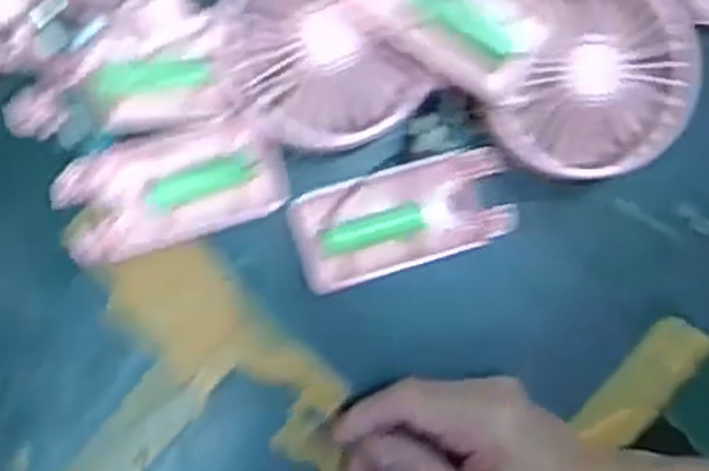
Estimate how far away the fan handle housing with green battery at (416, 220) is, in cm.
41.6
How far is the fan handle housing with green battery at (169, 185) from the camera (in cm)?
41.1
